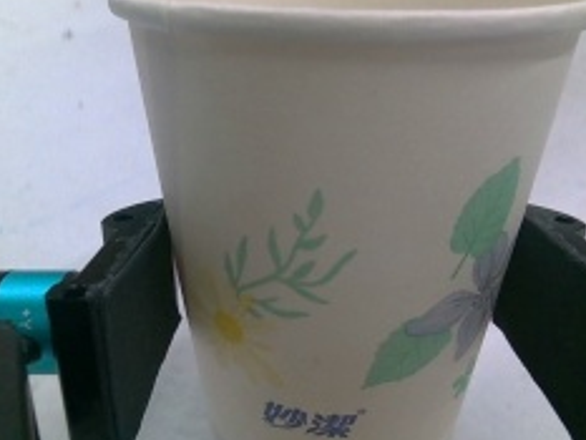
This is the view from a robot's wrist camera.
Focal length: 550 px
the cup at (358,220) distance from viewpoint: 0.068 m
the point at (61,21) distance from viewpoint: 0.273 m
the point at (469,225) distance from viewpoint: 0.072 m
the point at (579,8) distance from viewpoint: 0.063 m
